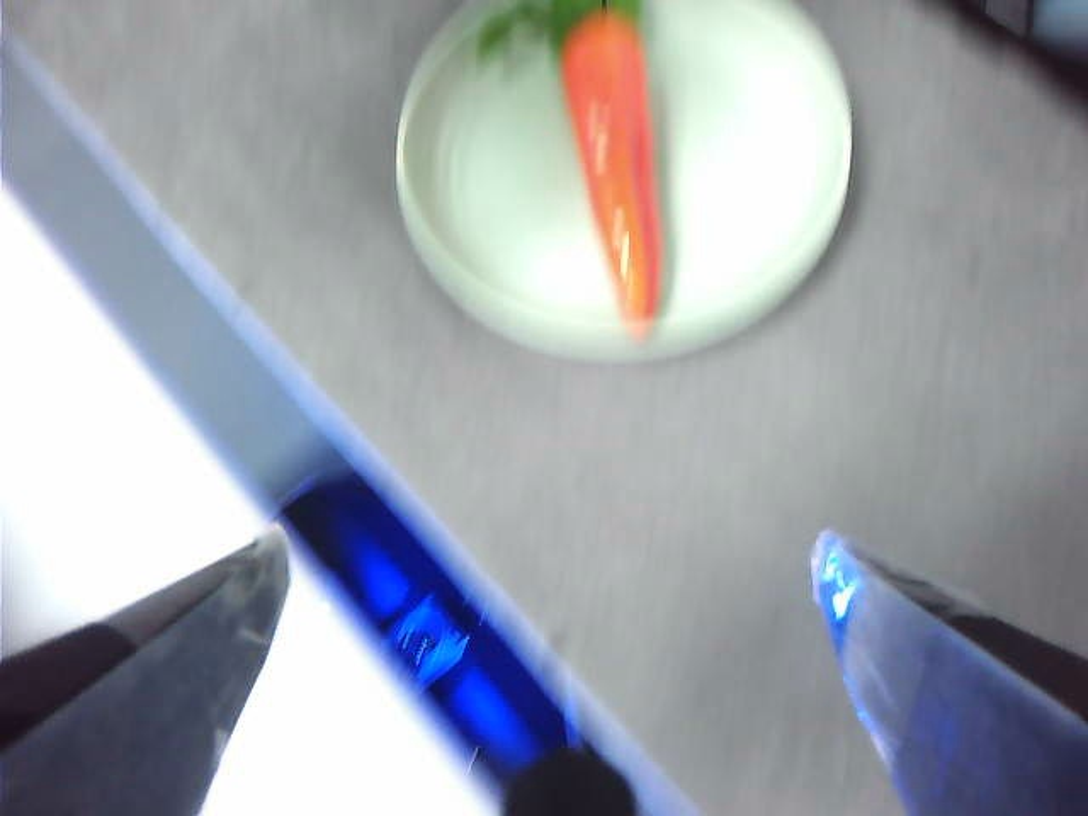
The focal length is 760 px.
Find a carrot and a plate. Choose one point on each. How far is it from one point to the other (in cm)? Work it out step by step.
Carrot: pixel (595, 33), depth ≈ 34.3 cm
Plate: pixel (750, 101), depth ≈ 36.3 cm
Gap in the image plane ≈ 7.7 cm
Depth gap = 36.3 - 34.3 = 2.0 cm
Total distance = sqrt(gap in the image plane^2 + depth gap^2) = sqrt(7.7^2 + 2.0^2) = 8.0 cm
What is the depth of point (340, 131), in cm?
37.7
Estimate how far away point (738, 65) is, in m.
0.37
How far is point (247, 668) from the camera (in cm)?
11.3
